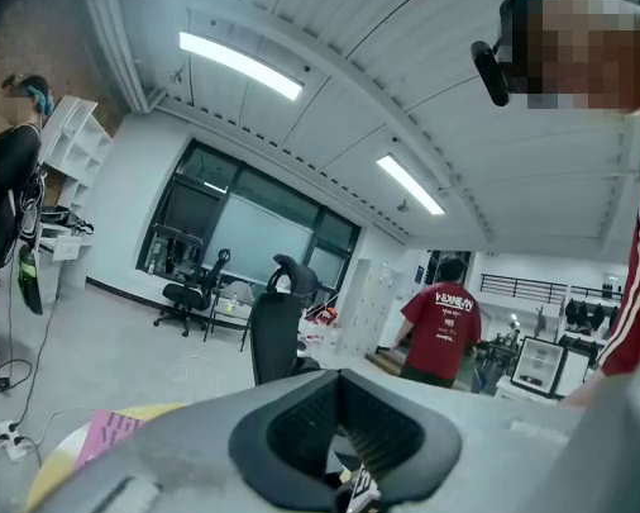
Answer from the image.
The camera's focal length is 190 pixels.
Looking through the camera, pixel (306, 324) is about 299 cm away.
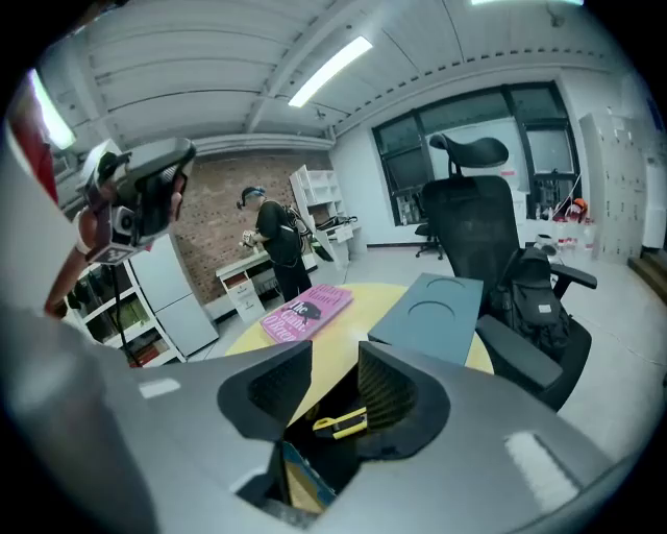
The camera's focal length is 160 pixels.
Looking through the camera, pixel (216, 234) is about 198 cm away.
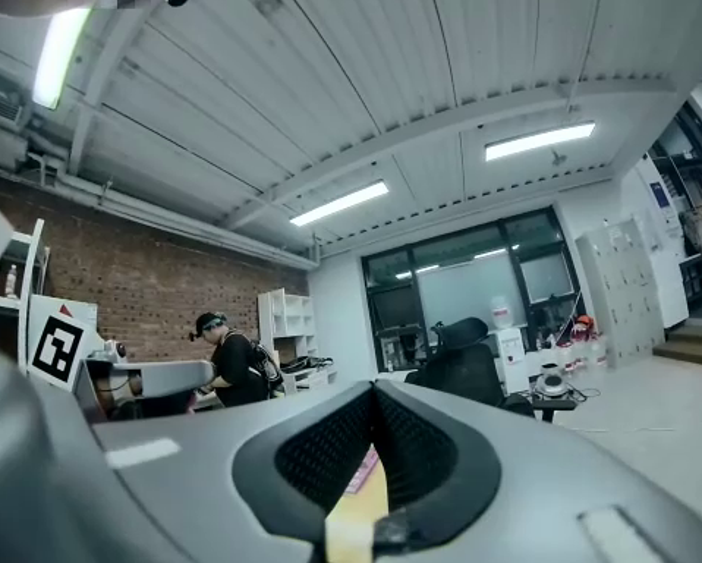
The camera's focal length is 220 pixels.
Looking through the camera, pixel (194, 293) is about 241 cm away.
